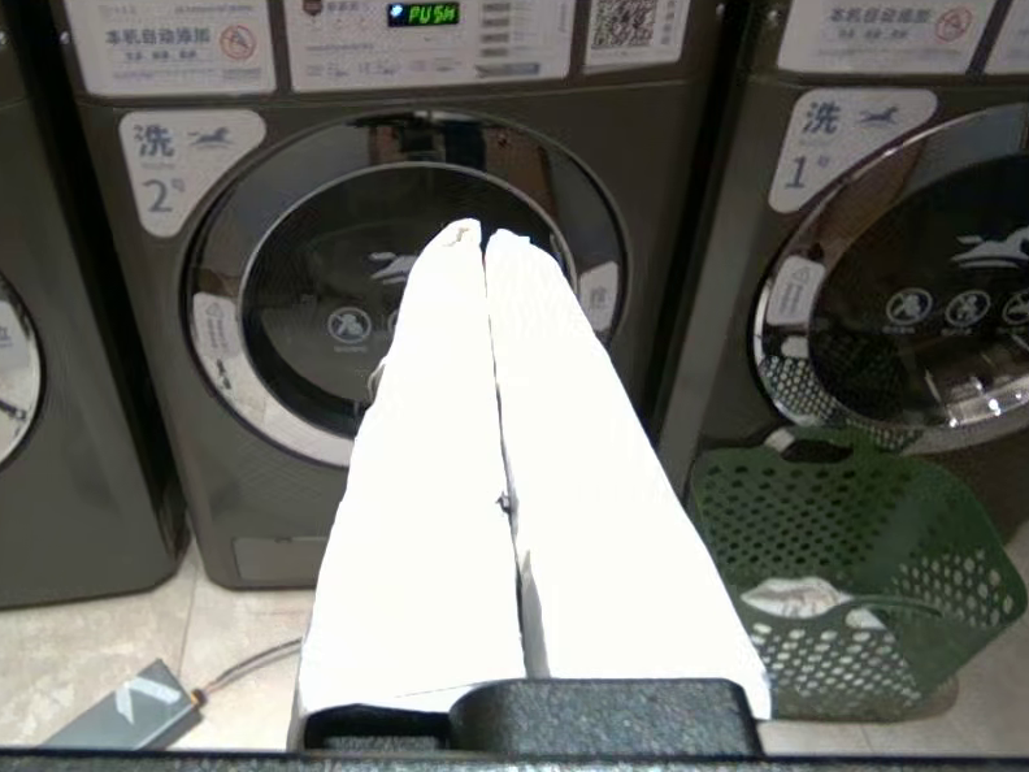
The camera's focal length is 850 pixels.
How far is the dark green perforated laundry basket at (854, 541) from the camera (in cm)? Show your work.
Real size ~ 42.2 cm
Edge pixels: (808, 429), (925, 712)
Apparent size = sqrt((925 - 808)**2 + (712 - 429)**2) = 306 px
Distance = focal length * real size / apparent size = 850 * 42.2 / 306 = 117.2 cm
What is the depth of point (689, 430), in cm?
121.7
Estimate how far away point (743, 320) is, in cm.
107.7
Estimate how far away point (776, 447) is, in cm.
119.8
